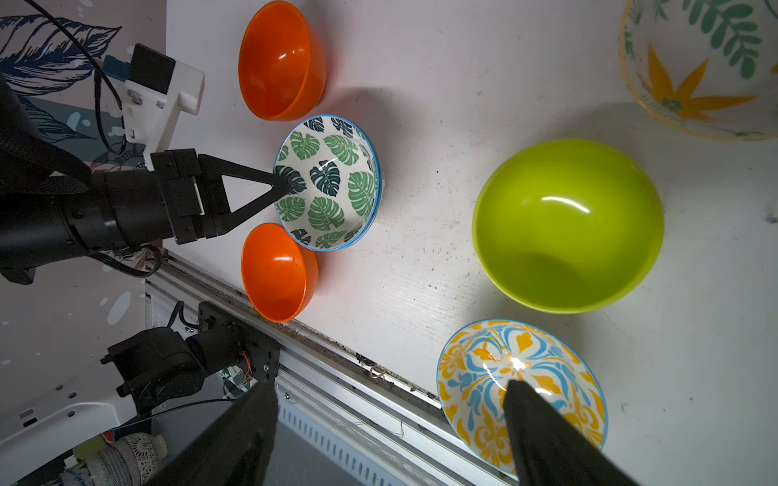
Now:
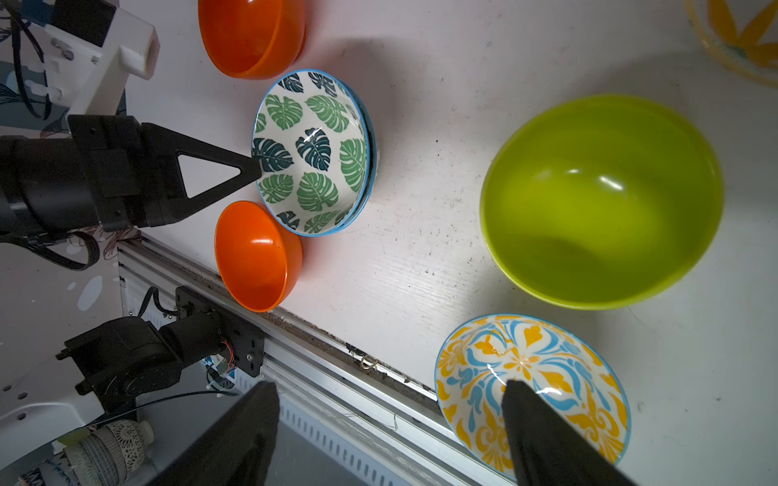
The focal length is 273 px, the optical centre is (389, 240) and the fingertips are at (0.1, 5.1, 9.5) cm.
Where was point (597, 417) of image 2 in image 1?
[582, 414]
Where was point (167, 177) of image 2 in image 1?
[218, 197]
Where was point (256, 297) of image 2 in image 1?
[277, 309]
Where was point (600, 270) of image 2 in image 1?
[576, 280]
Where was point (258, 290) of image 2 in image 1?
[279, 302]
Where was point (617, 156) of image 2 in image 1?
[584, 185]
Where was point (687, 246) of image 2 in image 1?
[640, 259]
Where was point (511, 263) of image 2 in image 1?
[500, 275]
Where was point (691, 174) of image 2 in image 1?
[639, 201]
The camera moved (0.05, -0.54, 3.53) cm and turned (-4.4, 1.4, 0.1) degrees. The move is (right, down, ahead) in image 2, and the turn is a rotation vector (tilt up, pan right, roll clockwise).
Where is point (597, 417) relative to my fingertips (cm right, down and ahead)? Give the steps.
In image 1: (582, 414)
Lens distortion: small
Corrected for the turn = (582, 414) rotated by (4.4, -1.4, -0.1) degrees = (564, 383)
Parallax in y = 383 - 417 = -34 px
Pixels from centre = 383 - 240 = 143 px
Depth = (focal length · move down - pixels from centre · move ahead) / parallax = (273 · (-0.54) - 143 · 3.53) / (-34) = (-147.42 - 504.79) / (-34) = -652.21 / (-34) = 19.2 cm
Right of the camera ≈ 14.7 cm
Down from the camera ≈ 11.6 cm
Offset = (right, down, depth) - fingertips = (14.7, 11.6, 19.2) - (0.1, 5.1, 9.5) = (14.6, 6.5, 9.7) cm
Is that point where the fingertips would close? no
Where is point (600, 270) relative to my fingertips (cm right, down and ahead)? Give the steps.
In image 1: (576, 280)
Lens distortion: small
Corrected for the turn = (576, 280) rotated by (4.4, -1.4, -0.1) degrees = (565, 258)
Parallax in x = 565 - 600 = -35 px
Pixels from centre = 565 - 389 = 176 px
Depth = (focal length · move right - pixels from centre · move ahead) / parallax = (273 · 0.05 - 176 · 3.53) / (-35) = (13.65 - 621.28) / (-35) = -607.63 / (-35) = 17.4 cm
Right of the camera = (x - centre x) · depth / focal length = (600 - 389) · 17.4 / 273 = 13.4 cm
Down from the camera = (y - centre y) · depth / focal length = (270 - 240) · 17.4 / 273 = 1.9 cm
Offset = (right, down, depth) - fingertips = (13.4, 1.9, 17.4) - (0.1, 5.1, 9.5) = (13.3, -3.2, 7.9) cm
Is that point where the fingertips would close? no
